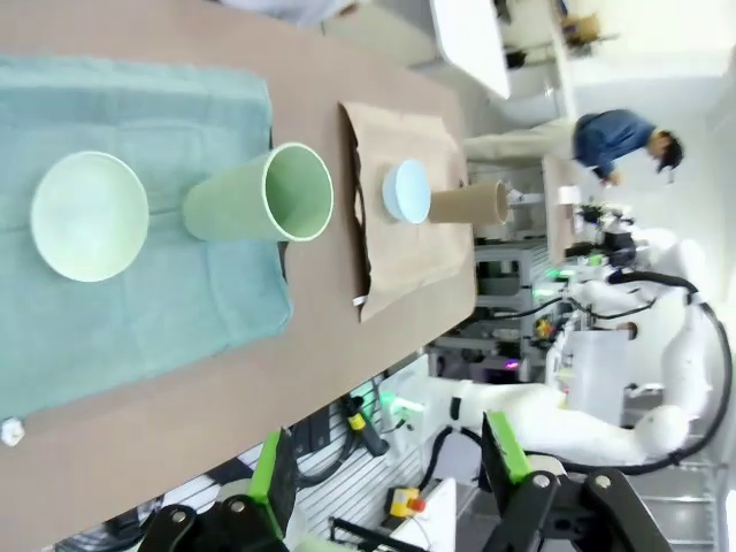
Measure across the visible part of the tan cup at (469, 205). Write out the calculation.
Physical span ≈ 7.7 cm
Edge pixels: (469, 185), (469, 223)
Span in pixels = 223 - 185 = 38 px
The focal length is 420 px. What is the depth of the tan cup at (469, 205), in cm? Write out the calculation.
Depth = focal length * physical span / span in pixels = 420 * 7.7 / 38 = 85.1 cm
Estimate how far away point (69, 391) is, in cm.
31.2
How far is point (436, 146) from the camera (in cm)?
88.3
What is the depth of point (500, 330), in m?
2.545
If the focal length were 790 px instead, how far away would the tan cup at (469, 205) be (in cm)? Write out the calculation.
Depth = focal length * physical span / span in pixels = 790 * 7.7 / 38 = 160.1 cm
